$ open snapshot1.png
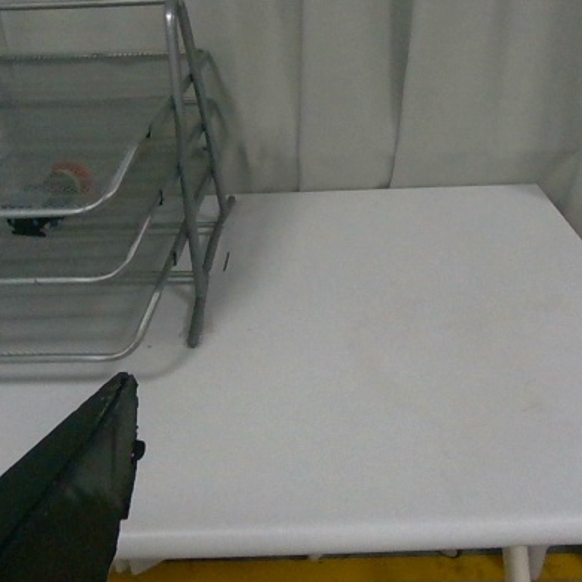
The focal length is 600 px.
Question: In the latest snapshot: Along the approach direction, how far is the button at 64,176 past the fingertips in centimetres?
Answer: 34.3

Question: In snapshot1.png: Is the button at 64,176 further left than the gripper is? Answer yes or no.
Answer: Yes

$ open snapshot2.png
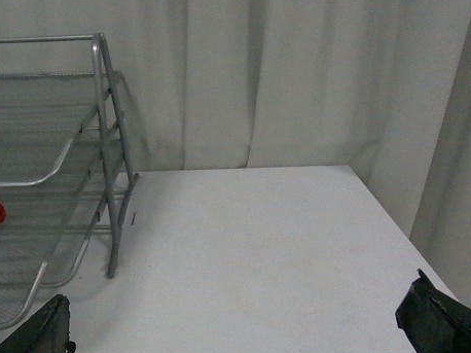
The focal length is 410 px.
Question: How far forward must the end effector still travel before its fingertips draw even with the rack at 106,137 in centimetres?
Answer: 39.6

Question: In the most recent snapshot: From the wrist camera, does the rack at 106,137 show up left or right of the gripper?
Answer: left

